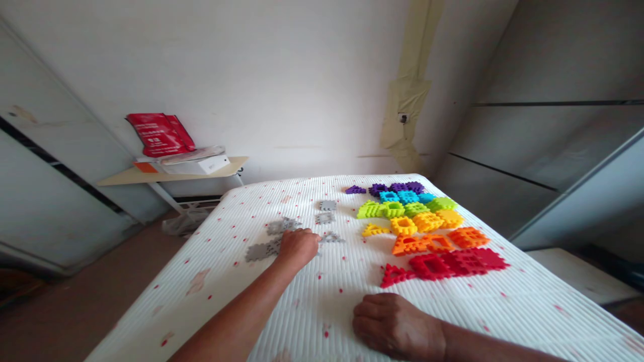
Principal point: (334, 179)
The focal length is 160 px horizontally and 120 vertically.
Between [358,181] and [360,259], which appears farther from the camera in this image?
[358,181]

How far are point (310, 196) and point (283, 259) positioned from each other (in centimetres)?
30.9

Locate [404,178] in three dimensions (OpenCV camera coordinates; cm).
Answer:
(30.8, -0.3, 69.5)

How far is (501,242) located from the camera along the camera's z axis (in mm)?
385

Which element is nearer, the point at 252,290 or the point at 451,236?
the point at 252,290

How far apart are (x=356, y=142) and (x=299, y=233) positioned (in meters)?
1.127

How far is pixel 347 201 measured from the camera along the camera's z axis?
1.836ft

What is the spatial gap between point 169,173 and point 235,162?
39.9 centimetres

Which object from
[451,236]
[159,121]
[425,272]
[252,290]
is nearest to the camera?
[252,290]

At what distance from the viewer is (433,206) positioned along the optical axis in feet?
1.532

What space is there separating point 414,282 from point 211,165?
124.6 cm

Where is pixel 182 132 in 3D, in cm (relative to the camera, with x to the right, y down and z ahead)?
(-105.6, -42.7, 110.0)

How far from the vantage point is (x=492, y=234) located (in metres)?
0.409

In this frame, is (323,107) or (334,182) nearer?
(334,182)

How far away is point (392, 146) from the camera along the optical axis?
1295 mm

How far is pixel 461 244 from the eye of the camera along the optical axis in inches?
14.61

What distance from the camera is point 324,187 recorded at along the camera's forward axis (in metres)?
0.643

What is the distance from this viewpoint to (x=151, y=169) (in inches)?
41.67

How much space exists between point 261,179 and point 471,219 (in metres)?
1.487

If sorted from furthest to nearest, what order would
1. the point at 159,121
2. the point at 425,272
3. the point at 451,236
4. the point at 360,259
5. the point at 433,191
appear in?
1. the point at 159,121
2. the point at 433,191
3. the point at 451,236
4. the point at 360,259
5. the point at 425,272

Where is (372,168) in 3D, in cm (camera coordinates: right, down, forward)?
(33.7, -11.9, 140.4)

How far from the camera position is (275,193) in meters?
0.621

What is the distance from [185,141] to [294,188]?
1.074 metres
